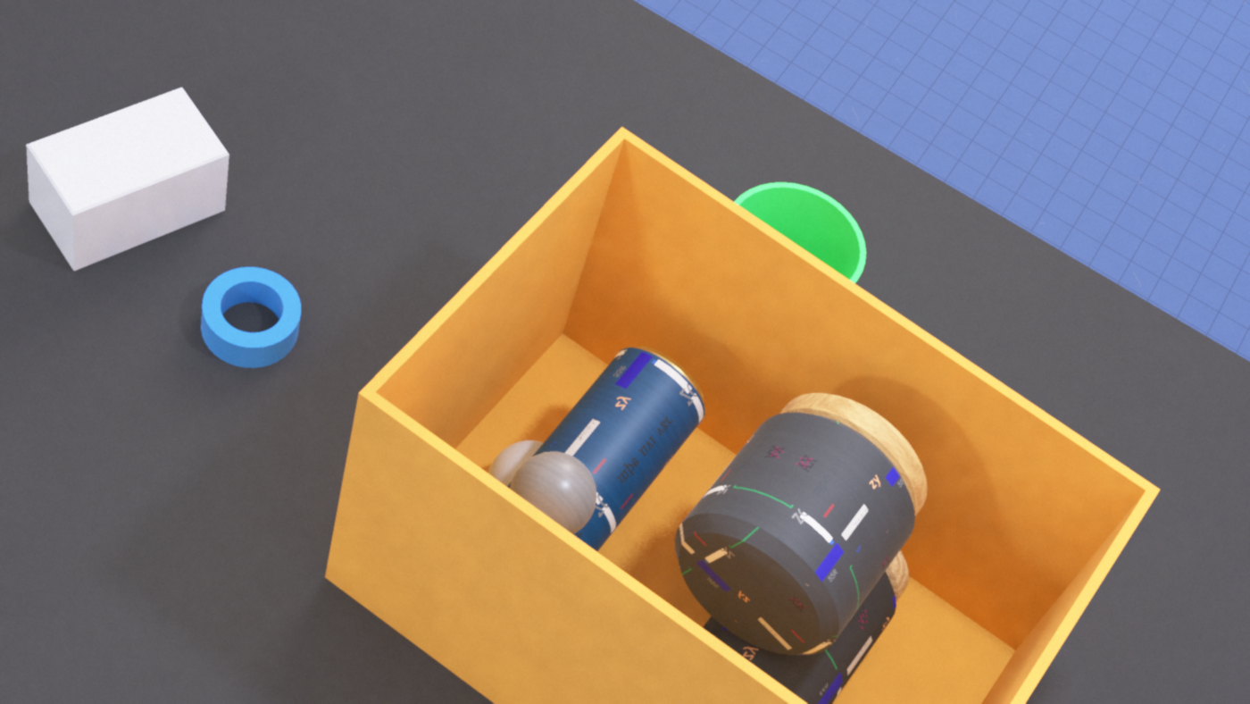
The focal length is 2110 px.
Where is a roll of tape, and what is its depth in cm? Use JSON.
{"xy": [254, 291], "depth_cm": 110.0}
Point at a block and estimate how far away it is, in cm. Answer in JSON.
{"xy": [127, 178], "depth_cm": 107.4}
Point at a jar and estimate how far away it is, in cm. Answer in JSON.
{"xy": [802, 523], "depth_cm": 91.6}
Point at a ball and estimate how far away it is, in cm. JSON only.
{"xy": [557, 488], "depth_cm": 94.0}
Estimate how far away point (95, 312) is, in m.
1.086
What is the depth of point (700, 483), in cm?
109.9
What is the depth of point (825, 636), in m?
0.930
